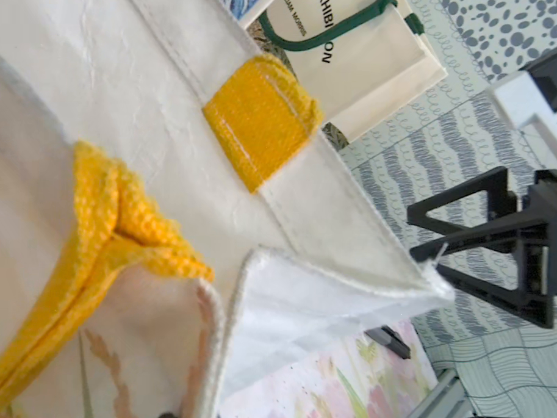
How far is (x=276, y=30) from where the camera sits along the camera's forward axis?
616 mm

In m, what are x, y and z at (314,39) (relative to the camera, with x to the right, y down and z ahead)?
(0.040, -0.205, 0.553)

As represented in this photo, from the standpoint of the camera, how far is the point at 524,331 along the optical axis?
2.563 ft

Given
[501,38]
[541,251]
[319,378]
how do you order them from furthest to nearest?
1. [501,38]
2. [319,378]
3. [541,251]

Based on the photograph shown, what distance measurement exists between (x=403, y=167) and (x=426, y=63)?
0.37m

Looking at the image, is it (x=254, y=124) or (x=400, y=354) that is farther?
(x=400, y=354)

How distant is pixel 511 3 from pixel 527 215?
622 millimetres

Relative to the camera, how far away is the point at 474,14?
0.80 metres

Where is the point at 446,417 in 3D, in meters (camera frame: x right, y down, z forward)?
(0.252, 0.307, 0.729)

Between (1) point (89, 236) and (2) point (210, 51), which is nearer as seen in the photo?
(1) point (89, 236)

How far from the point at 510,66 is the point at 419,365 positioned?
18.97 inches

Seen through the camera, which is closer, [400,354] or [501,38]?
[400,354]

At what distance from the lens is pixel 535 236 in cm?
27.6

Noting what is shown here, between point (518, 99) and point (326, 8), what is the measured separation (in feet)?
1.12

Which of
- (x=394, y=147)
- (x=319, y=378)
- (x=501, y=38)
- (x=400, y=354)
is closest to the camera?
(x=319, y=378)

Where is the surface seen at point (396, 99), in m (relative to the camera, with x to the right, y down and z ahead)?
(0.144, -0.134, 0.577)

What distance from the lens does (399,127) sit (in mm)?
877

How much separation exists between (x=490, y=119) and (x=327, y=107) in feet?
1.17

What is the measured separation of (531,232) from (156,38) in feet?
0.78

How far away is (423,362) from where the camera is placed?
75.5cm

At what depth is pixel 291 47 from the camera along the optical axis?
56.8 centimetres

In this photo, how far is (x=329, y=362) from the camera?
55.6 cm

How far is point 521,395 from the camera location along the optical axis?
2.587ft
